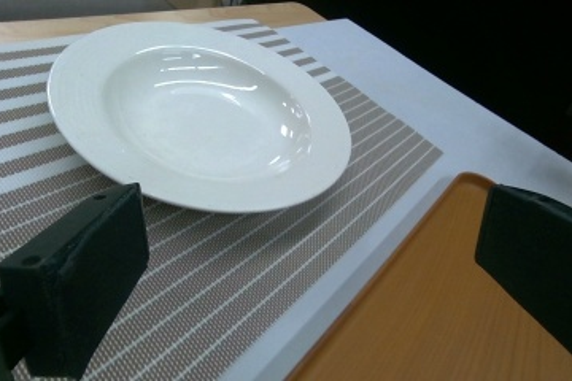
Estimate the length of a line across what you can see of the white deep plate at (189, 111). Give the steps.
Physical size ≈ 20.1 cm
Edge pixels: (52, 72), (346, 164)
Size in pixels = √((346 − 52)² + (164 − 72)²) = 308 px
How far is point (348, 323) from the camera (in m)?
0.20
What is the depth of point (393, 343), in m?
0.20
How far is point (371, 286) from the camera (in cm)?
21.8
